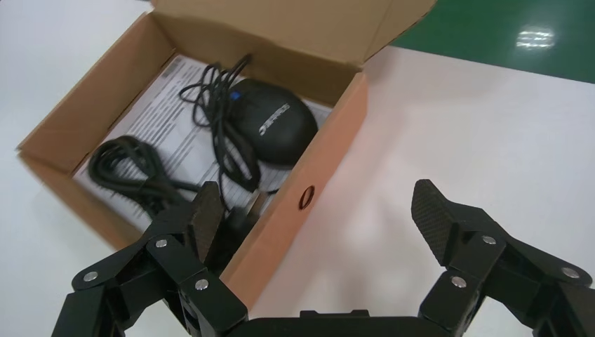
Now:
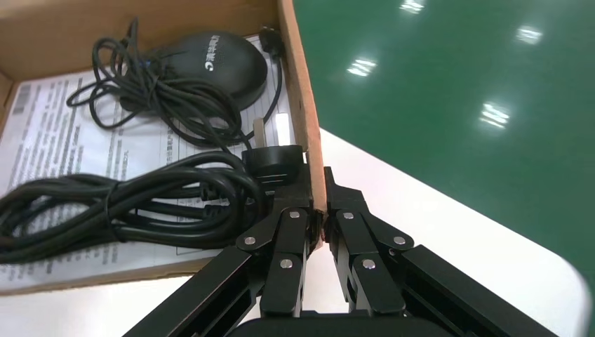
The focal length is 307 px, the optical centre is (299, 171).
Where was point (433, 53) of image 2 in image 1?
out of view
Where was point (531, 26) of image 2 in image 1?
out of view
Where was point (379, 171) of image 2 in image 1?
out of view
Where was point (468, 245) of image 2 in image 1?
out of view
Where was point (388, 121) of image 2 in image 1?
out of view
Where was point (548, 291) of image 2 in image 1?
out of view
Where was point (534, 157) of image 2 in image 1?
out of view
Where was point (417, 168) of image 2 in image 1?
out of view
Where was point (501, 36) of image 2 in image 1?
out of view
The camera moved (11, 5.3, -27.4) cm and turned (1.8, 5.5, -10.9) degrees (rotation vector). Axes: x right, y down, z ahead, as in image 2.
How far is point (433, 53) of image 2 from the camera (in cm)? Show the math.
In image 1: out of view, so can't triangulate
Depth by eye ≈ 56.7 cm
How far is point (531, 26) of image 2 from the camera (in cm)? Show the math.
In image 1: out of view, so can't triangulate
Depth by eye ≈ 56.9 cm
